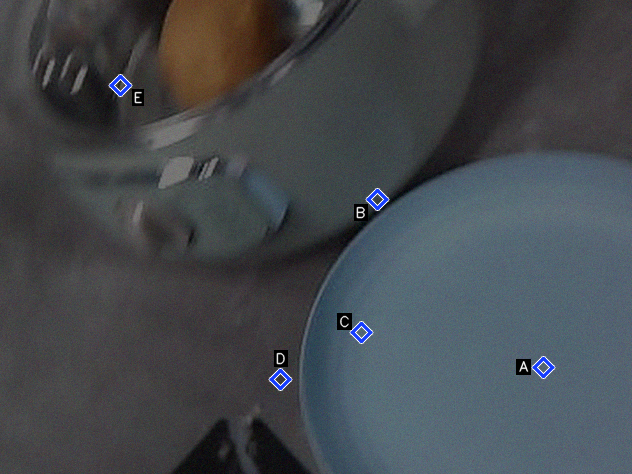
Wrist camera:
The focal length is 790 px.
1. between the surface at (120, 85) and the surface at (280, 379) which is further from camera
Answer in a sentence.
The farther one is the surface at (120, 85).
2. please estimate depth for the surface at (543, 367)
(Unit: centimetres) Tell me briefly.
Somewhere near 36.6 centimetres.
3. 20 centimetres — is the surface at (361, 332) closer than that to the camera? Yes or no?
no
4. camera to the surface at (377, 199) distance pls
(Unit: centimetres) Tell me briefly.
Depth: 41.0 centimetres.
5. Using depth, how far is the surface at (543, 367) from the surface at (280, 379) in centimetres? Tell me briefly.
roughly 13.2 centimetres
